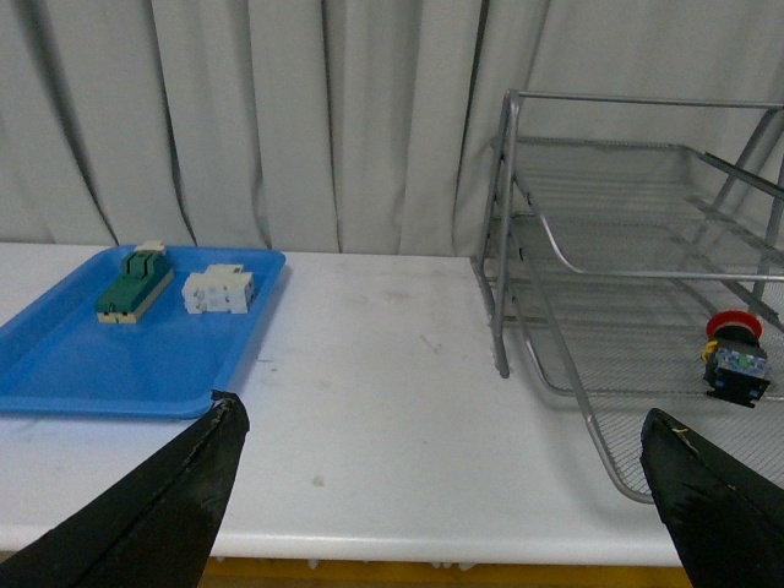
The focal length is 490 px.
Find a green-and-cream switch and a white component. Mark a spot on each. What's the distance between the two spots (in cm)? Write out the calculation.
Green-and-cream switch: pixel (131, 282), depth: about 60.6 cm
White component: pixel (218, 289), depth: about 58.9 cm
Gap in the image plane: about 11.6 cm
Depth gap = 60.6 - 58.9 = 1.7 cm
Distance = sqrt(gap in the image plane^2 + depth gap^2) = sqrt(11.6^2 + 1.7^2) = 11.7 cm
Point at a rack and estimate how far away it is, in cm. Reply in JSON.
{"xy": [501, 245], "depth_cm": 52.1}
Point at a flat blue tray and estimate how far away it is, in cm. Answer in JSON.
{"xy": [75, 366], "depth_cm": 51.0}
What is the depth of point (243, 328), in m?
0.527
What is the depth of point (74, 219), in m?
0.716
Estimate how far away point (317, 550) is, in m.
0.349
